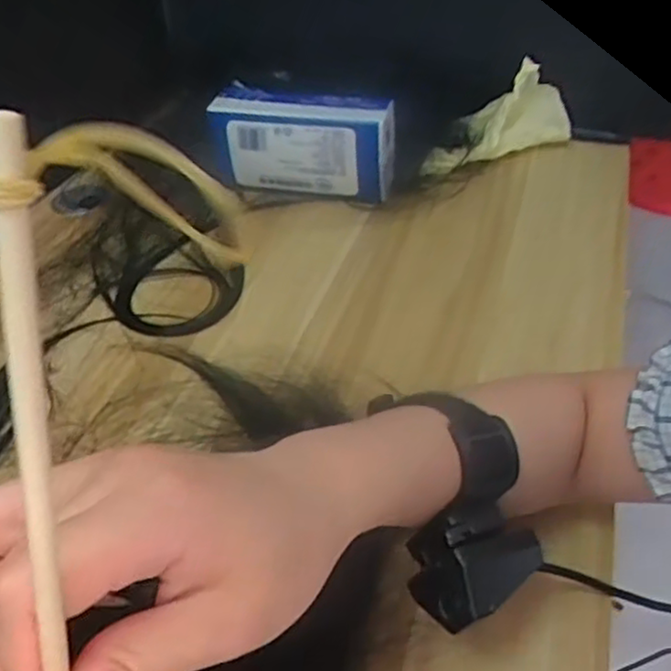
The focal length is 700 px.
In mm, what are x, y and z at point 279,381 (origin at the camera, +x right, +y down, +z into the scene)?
(-41, 33, 508)

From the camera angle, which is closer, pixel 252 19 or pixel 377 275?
pixel 377 275

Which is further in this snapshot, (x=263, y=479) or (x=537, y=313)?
(x=537, y=313)

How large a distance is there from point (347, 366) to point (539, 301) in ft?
0.654

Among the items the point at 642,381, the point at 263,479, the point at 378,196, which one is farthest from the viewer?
the point at 378,196

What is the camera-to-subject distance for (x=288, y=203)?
0.709 meters

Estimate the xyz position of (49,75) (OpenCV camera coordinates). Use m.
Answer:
(-0.311, -0.283, 0.763)

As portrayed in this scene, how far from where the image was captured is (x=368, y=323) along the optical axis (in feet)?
1.863

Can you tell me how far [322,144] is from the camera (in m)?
0.671

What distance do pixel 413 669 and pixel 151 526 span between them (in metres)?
0.227

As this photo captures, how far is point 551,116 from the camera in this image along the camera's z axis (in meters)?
0.762

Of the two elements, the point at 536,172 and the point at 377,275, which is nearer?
the point at 377,275

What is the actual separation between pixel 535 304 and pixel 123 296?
360 mm

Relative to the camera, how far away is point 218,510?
0.191 meters

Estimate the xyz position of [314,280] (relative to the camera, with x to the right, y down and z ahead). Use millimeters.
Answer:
(-18, -49, 616)

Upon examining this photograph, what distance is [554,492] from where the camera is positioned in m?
0.375

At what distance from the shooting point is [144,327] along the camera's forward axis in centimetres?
57.2

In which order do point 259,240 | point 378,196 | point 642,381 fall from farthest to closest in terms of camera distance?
point 378,196 → point 259,240 → point 642,381

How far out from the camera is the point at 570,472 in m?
0.371

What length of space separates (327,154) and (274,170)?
2.37 inches

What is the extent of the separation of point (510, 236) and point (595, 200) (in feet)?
0.351

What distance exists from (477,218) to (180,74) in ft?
1.299

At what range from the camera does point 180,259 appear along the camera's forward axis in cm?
64.8
